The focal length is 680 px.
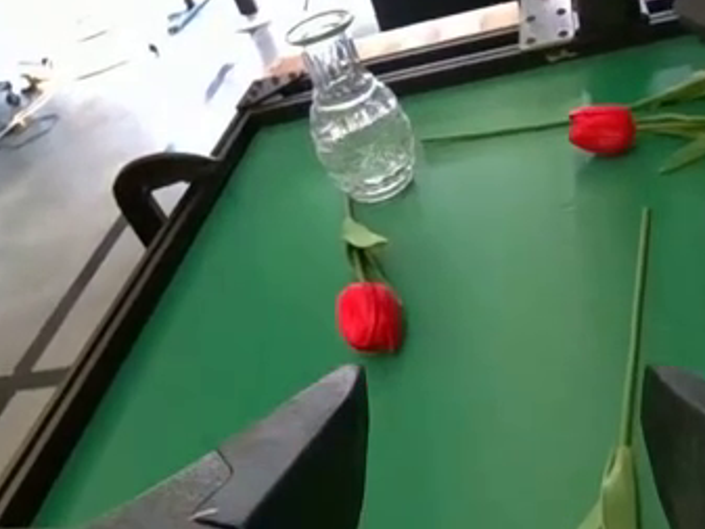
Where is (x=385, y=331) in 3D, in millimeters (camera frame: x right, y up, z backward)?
(20, -39, -391)

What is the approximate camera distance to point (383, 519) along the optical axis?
0.316 metres

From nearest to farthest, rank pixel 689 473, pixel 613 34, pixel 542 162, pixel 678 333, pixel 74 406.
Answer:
pixel 689 473
pixel 678 333
pixel 74 406
pixel 542 162
pixel 613 34

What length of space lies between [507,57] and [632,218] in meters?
0.267

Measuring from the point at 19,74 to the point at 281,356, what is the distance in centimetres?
441.3

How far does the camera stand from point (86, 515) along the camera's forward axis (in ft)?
1.283

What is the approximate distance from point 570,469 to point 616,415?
3.6 cm

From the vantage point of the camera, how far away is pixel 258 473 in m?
0.071

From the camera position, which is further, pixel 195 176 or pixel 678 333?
pixel 195 176

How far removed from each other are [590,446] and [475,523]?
0.211ft

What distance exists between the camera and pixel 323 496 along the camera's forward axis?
82mm

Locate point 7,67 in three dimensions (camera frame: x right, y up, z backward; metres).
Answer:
(-2.018, 1.161, -4.317)

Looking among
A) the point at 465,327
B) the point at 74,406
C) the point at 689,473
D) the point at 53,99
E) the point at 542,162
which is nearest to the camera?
the point at 689,473

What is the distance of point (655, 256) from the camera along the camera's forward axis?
38.1cm

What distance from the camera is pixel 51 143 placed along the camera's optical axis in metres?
3.599

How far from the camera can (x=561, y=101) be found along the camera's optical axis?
55.1 cm

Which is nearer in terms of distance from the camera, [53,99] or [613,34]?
[613,34]

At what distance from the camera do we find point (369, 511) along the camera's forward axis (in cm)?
32.2

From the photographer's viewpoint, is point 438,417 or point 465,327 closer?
point 438,417

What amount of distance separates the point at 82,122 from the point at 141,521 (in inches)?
155.29

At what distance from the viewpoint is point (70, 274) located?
2.498 m

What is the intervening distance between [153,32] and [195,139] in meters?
1.678

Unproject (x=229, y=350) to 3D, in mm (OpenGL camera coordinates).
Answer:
(-79, -57, -458)
